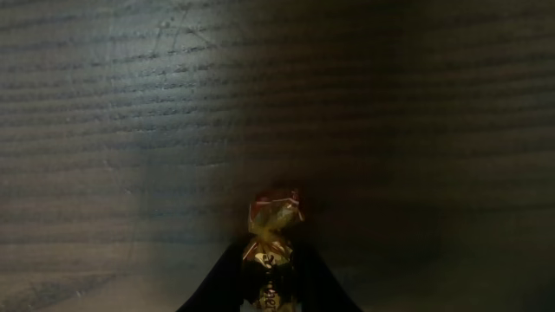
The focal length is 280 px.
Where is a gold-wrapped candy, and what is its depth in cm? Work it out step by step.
Position in the image: (274, 213)
Edges: (246, 247), (292, 251)
Apparent size = √((292 − 246)² + (251 − 247)²) = 46 px
Real size ≈ 1.3 cm
Distance from the camera = focal length × real size ÷ apparent size = 280 × 1.3 ÷ 46 = 7.9 cm
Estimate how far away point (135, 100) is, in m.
0.079
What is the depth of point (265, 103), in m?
0.079
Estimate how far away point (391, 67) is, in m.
0.076
